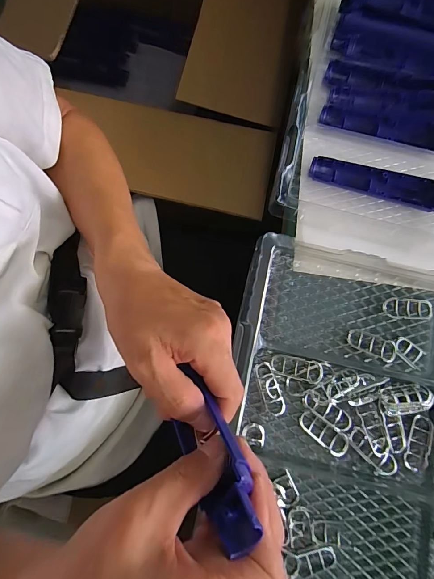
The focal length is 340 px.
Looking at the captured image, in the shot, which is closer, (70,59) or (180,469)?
(180,469)

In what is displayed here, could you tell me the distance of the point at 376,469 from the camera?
1.186 ft

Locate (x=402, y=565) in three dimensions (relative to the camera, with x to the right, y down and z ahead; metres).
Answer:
(0.175, 0.256, 0.359)

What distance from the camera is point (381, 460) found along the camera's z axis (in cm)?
36.1

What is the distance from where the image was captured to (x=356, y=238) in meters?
0.400

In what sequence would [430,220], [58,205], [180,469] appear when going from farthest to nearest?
1. [430,220]
2. [58,205]
3. [180,469]

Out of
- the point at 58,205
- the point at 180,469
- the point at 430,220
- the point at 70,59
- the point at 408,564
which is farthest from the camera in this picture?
the point at 70,59

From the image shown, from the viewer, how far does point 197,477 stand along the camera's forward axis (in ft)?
0.681

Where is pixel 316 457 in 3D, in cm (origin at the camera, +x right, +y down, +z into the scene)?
(9.9, 16.3, 36.4)

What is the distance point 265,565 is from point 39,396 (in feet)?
0.650

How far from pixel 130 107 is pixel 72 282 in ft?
1.286

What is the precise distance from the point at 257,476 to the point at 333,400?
17.8cm

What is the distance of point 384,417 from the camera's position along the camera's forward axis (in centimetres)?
36.3

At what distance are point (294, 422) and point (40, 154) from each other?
0.366 metres

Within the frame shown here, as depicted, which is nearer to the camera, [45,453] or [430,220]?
[45,453]

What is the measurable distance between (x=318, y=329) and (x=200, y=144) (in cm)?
39.8

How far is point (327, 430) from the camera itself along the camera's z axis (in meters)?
0.368

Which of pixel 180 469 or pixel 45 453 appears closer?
pixel 180 469

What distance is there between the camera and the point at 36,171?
11.75 inches

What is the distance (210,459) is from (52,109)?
333mm

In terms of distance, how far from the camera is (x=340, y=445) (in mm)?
363

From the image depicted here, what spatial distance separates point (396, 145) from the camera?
0.398 m

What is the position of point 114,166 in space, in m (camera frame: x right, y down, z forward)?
(-0.105, -0.128, 0.331)
